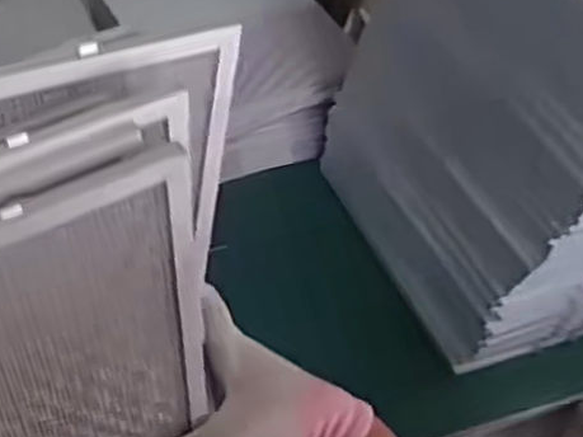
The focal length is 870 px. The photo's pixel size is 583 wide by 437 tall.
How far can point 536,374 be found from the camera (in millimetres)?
1322

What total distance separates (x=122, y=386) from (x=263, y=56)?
89.9 cm

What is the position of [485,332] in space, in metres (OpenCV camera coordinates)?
(0.198, 0.126, 1.037)

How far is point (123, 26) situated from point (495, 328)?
2.148 ft

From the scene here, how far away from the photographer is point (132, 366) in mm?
482

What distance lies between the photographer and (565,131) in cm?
86.4

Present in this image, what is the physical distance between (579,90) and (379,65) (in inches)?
10.47

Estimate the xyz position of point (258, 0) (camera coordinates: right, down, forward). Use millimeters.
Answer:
(-57, -312, 1314)

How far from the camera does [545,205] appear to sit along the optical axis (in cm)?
90.8

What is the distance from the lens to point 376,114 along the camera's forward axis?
1.08m

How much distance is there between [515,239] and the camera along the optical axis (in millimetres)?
954

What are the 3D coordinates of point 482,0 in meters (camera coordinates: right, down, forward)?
(0.162, -0.198, 0.899)

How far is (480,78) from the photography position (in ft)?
3.03

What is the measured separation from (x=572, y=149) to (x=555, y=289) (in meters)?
0.23

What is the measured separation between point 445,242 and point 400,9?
0.832 ft

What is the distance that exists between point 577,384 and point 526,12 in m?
0.62

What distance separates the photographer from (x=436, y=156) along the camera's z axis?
101.1cm

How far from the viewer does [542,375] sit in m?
1.32
